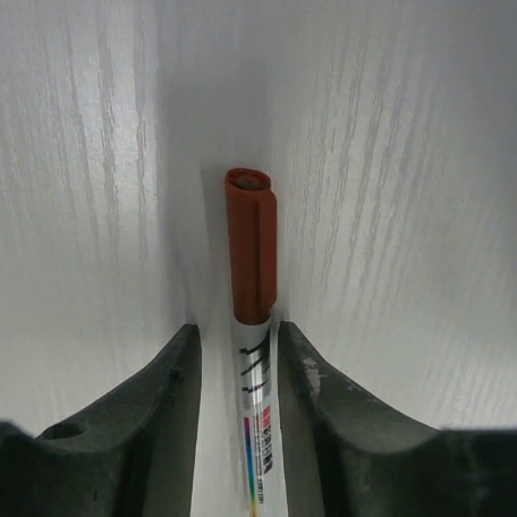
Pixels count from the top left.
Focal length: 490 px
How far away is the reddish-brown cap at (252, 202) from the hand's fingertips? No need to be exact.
0.05 metres from the fingertips.
